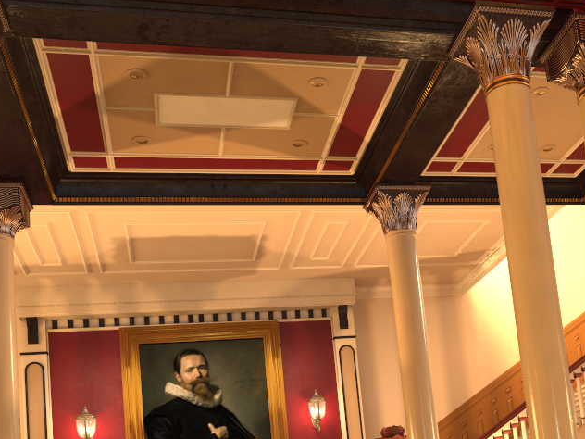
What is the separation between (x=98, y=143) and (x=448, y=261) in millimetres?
6647

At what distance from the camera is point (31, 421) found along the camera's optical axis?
12.6 metres

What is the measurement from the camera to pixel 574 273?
15.3m

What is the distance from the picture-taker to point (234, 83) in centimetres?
797

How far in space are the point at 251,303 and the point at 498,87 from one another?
7789 mm

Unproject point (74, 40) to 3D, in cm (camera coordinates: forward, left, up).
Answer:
(674, 159, 126)

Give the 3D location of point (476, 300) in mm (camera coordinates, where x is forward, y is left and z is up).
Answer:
(14809, -3383, -1433)

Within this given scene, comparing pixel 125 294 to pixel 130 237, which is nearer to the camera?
pixel 130 237

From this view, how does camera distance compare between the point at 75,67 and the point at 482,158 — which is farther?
the point at 482,158

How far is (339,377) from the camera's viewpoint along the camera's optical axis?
13.5 meters

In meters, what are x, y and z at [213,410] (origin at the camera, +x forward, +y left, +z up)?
(13.12, 1.30, -3.07)

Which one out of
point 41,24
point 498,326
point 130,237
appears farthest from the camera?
point 498,326

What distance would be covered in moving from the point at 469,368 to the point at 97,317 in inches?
253

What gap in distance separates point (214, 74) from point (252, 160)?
1.73m

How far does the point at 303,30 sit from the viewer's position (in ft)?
22.1

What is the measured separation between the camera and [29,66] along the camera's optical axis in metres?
7.47

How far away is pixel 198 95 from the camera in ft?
26.6

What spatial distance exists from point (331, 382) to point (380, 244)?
2.67 m

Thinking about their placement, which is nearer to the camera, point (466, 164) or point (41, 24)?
point (41, 24)

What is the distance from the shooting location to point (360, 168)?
31.7ft

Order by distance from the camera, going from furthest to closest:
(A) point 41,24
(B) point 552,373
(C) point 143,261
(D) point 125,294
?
(D) point 125,294 > (C) point 143,261 > (A) point 41,24 > (B) point 552,373

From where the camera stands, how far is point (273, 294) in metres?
13.6

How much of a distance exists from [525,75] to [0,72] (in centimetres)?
407
